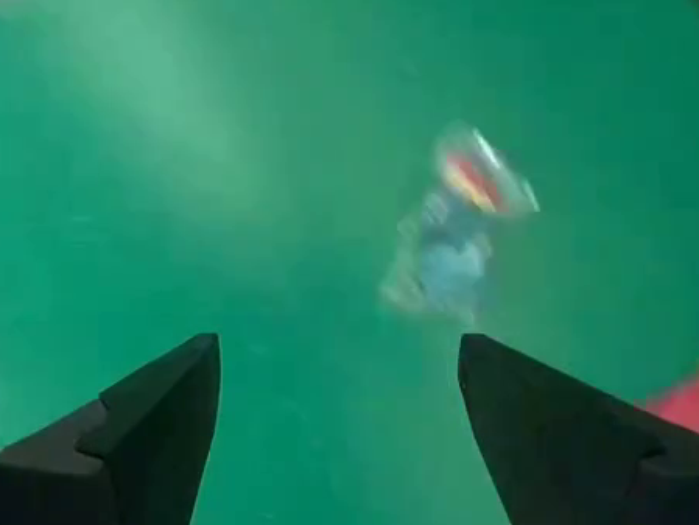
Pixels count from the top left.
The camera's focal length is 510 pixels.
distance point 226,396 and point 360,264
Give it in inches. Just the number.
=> 3.1
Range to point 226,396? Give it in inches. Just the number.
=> 8.1
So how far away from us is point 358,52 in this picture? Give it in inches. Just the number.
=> 8.5
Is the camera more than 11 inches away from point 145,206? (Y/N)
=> N
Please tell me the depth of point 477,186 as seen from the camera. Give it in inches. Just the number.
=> 8.7
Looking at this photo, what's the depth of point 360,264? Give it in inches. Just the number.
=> 8.4
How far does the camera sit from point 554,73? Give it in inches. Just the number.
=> 8.9
